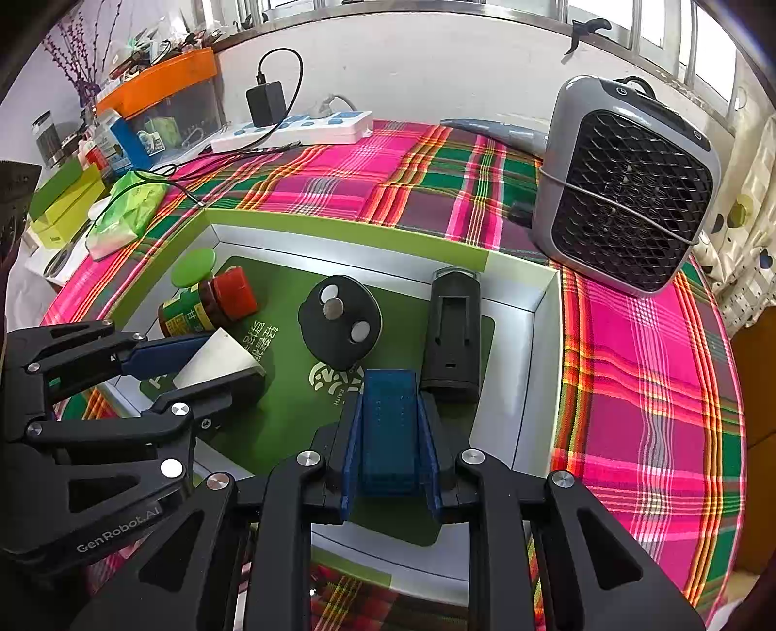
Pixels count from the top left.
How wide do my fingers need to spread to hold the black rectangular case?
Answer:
~2.4 cm
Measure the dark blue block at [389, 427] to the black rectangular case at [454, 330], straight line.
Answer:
~4.9 cm
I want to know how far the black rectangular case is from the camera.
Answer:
~12.6 cm
